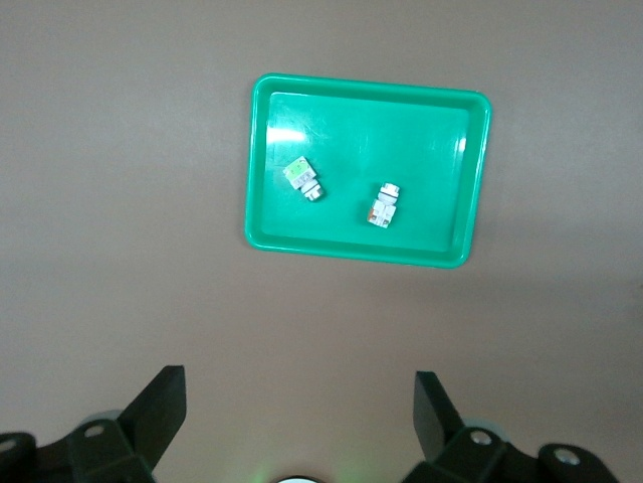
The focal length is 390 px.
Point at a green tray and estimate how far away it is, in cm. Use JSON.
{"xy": [367, 135], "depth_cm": 57.4}
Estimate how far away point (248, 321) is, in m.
0.638
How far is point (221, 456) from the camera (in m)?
0.689
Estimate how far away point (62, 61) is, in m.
0.569
